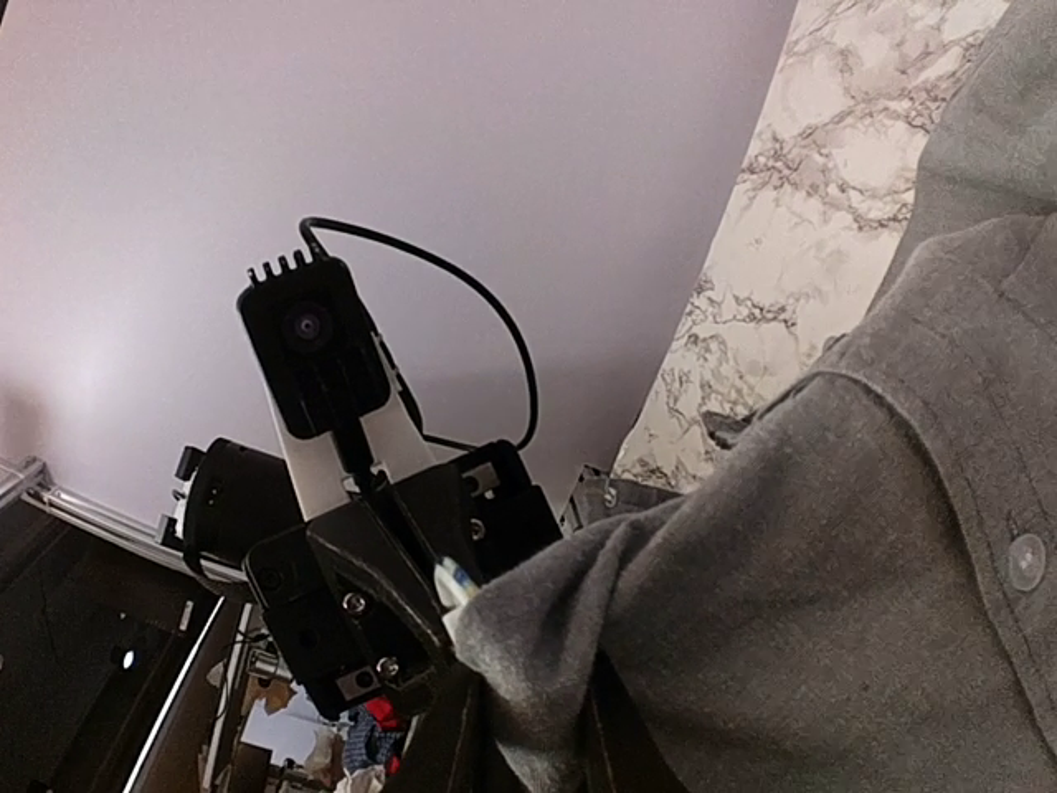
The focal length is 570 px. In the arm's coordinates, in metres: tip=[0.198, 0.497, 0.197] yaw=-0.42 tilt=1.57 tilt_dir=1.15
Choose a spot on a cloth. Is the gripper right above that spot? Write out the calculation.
Cloth: pixel (828, 620)
Where the gripper would land: (1011, 711)
Offset right in the picture ≈ 0.030 m (measured in the arm's xy plane; from this camera angle, the point appears left of the landing spot)
Offset up in the picture ≈ 0.000 m
Picture right, in the arm's axes = (cos(yaw), sin(yaw)) = (cos(-0.42), sin(-0.42)) = (0.913, -0.408)
Picture up, in the arm's axes = (-sin(yaw), cos(yaw)) = (0.408, 0.913)
Move = offset right * picture right + offset up * picture up = 0.030 * (0.913, -0.408) + 0.000 * (0.408, 0.913) = (0.027, -0.012) m
Target = tip + move = (0.198, 0.497) + (0.027, -0.012) = (0.225, 0.485) m
Length of the move = sqrt(0.027^2 + (-0.012)^2) = 0.030 m
Lined up (within 0.02 m)? 0.030 >= 0.02, so no
